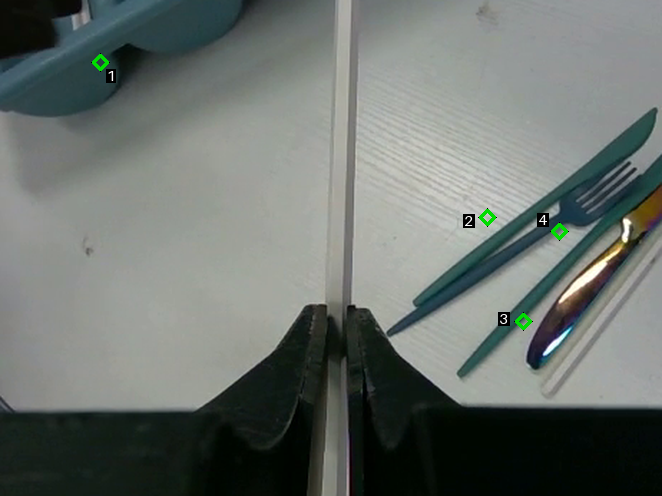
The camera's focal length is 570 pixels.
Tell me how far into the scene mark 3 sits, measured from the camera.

About 33 cm

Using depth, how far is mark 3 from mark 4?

About 6 cm

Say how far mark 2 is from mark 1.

About 32 cm

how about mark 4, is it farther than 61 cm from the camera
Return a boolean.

False

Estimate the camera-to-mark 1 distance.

About 43 cm

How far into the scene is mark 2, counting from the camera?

About 36 cm

